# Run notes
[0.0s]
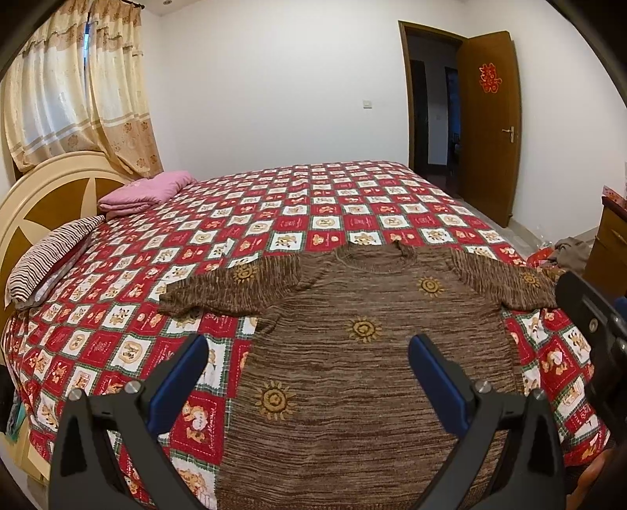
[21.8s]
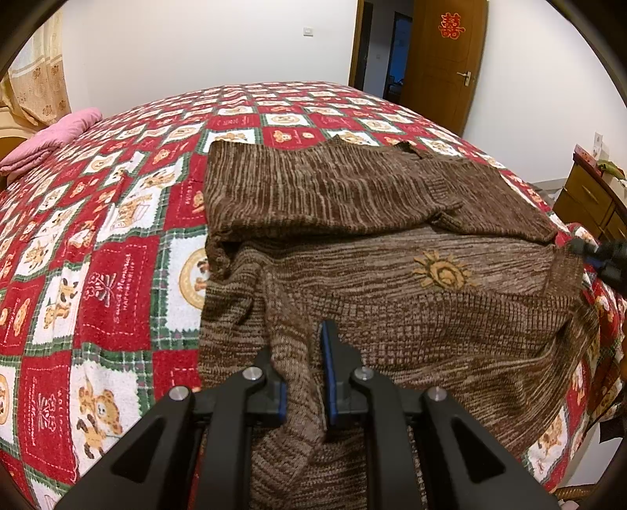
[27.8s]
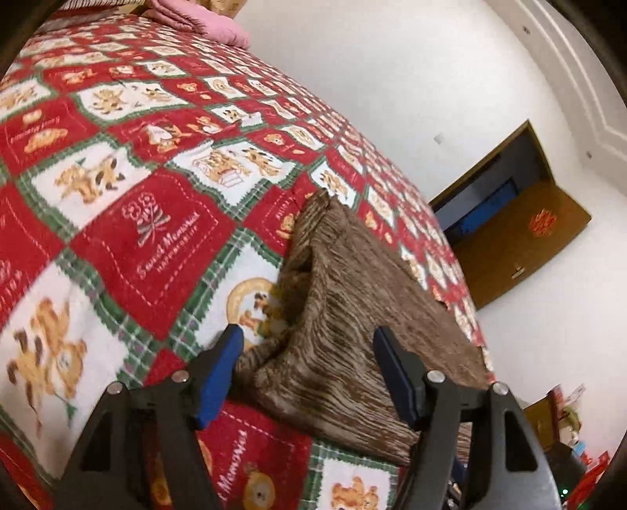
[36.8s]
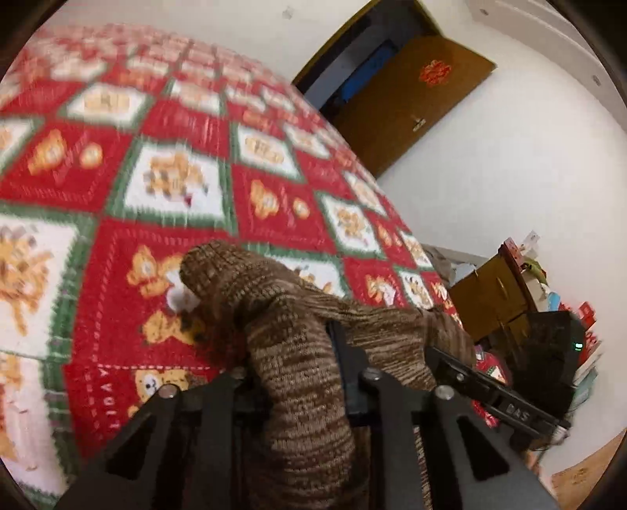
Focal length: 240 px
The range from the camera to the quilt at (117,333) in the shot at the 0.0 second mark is 36 cm.
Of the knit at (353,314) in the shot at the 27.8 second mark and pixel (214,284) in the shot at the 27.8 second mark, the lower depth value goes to pixel (214,284) in the shot at the 27.8 second mark.
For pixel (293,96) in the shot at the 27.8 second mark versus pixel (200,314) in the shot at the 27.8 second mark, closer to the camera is pixel (200,314) in the shot at the 27.8 second mark.
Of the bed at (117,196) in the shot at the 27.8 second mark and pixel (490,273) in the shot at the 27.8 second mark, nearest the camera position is the bed at (117,196) in the shot at the 27.8 second mark.
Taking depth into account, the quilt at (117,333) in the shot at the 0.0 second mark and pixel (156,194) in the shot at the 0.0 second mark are 103 cm apart.
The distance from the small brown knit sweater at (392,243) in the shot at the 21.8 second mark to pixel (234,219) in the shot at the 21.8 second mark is 11 cm.
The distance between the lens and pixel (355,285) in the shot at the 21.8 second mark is 14 cm.
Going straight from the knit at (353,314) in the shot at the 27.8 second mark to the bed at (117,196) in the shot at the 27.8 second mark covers 18 cm.
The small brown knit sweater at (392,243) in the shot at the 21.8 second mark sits 17 cm from the camera.
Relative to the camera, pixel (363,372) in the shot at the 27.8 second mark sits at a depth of 16 cm.
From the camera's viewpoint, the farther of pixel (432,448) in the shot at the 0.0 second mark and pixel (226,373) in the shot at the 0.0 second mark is pixel (226,373) in the shot at the 0.0 second mark.
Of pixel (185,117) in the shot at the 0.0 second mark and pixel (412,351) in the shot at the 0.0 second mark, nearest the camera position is pixel (412,351) in the shot at the 0.0 second mark.
